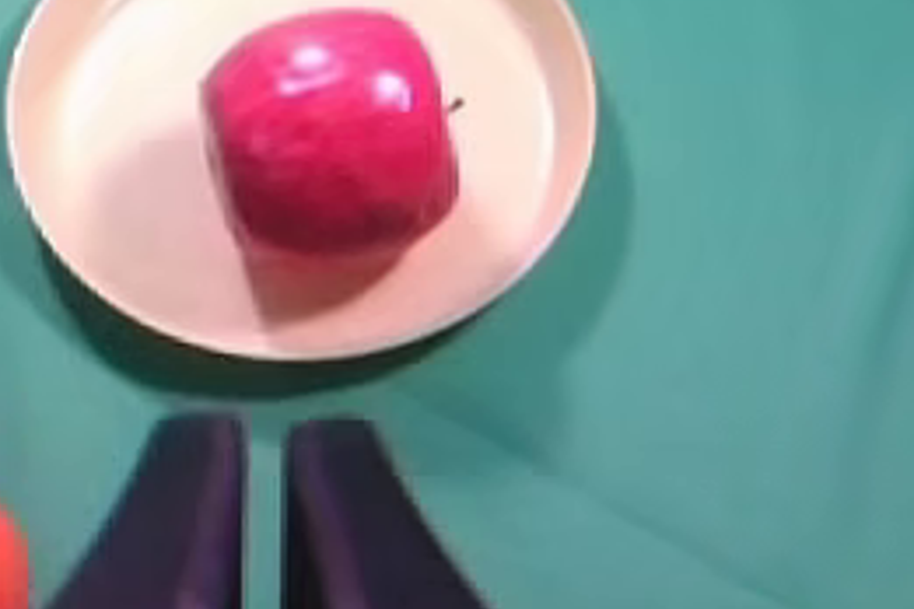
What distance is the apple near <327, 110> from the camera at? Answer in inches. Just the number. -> 18.7
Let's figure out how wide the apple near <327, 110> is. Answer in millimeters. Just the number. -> 66
